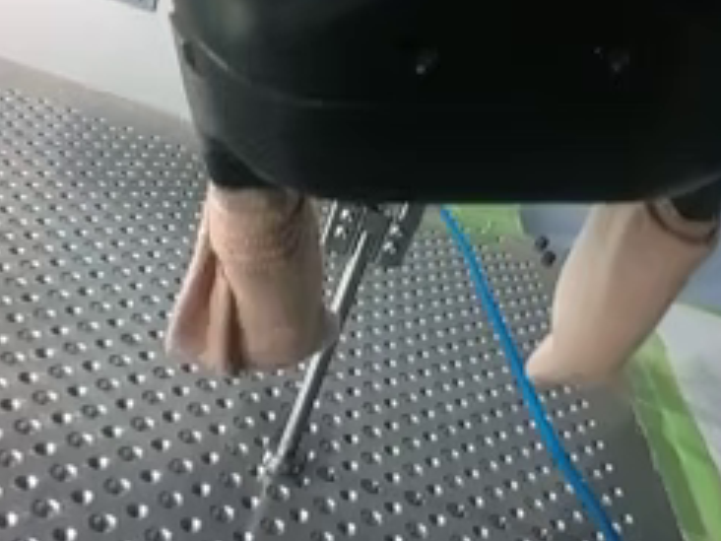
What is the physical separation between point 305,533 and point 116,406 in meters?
0.098

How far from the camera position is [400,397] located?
458 millimetres

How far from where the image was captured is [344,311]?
34.4 cm

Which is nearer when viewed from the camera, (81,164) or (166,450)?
(166,450)

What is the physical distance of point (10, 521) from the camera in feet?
1.018

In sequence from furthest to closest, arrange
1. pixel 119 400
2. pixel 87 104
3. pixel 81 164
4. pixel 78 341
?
pixel 87 104
pixel 81 164
pixel 78 341
pixel 119 400

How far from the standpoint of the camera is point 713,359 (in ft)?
2.165

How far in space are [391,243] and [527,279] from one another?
0.350 m

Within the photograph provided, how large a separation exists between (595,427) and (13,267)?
1.048ft

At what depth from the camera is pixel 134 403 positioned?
0.384 m

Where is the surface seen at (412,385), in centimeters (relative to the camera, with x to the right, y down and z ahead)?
(2.7, 6.1, 47.3)

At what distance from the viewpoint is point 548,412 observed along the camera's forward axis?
1.623 feet

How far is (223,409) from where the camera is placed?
1.317 ft

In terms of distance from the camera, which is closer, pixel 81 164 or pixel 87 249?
pixel 87 249

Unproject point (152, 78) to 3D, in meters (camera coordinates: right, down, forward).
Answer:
(-0.255, -0.236, 1.118)

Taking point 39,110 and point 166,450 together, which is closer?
point 166,450

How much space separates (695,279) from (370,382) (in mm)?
476

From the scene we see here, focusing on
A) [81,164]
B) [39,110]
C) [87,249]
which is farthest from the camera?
[39,110]

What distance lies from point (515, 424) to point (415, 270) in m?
0.167

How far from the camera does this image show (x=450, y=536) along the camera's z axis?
0.375 m

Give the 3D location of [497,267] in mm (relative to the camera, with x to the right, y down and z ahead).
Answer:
(103, -2, 667)

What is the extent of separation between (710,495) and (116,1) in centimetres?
91.7

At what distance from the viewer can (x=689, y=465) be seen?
1.625 feet
